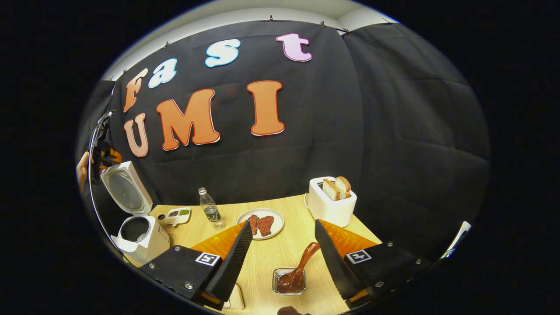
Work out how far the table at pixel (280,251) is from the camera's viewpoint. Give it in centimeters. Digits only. 38.1
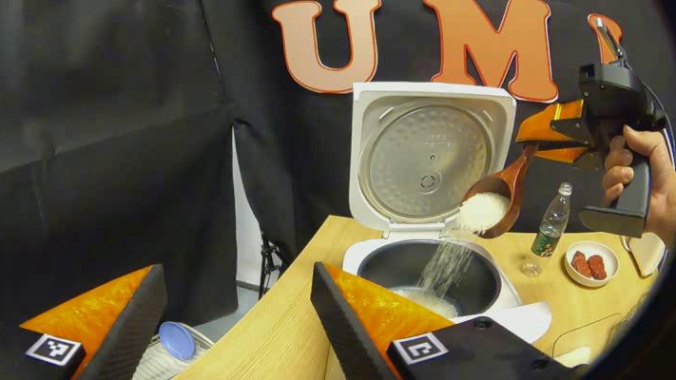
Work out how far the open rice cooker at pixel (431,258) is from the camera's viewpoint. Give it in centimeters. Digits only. 48.5
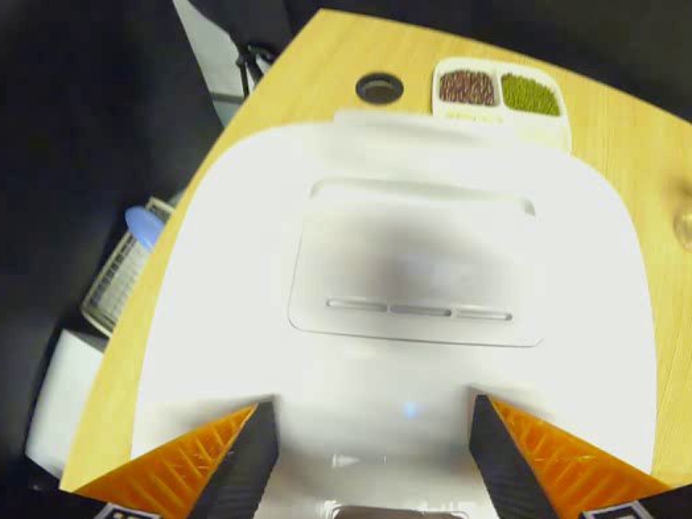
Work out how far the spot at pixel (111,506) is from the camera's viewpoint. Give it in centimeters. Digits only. 7.1
